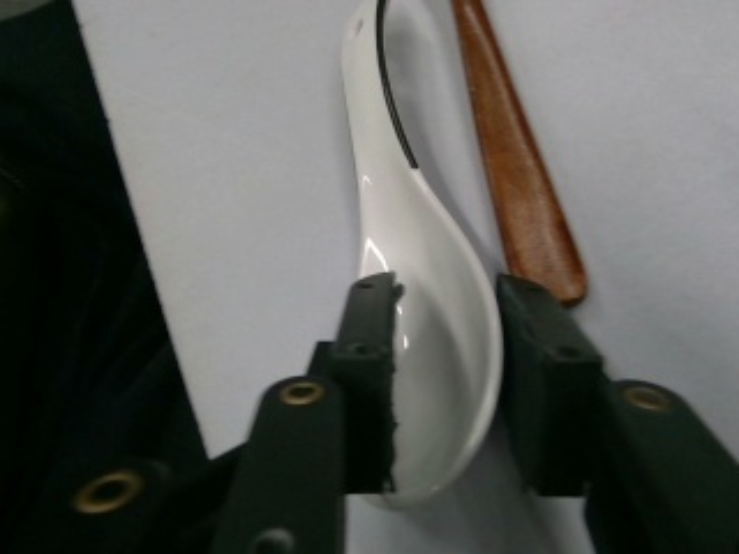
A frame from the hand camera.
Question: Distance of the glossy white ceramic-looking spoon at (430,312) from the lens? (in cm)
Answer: Around 9.5 cm.

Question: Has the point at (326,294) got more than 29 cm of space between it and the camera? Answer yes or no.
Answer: No.

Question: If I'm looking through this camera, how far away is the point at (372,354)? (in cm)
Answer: Around 7.2 cm.

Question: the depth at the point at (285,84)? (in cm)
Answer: Around 15.3 cm.

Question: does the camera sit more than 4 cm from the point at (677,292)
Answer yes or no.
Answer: Yes.

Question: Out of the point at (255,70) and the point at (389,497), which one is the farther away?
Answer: The point at (255,70).

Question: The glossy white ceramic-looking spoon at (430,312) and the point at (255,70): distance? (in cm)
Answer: Around 10.6 cm.

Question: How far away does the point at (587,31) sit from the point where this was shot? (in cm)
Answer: Around 13.7 cm.

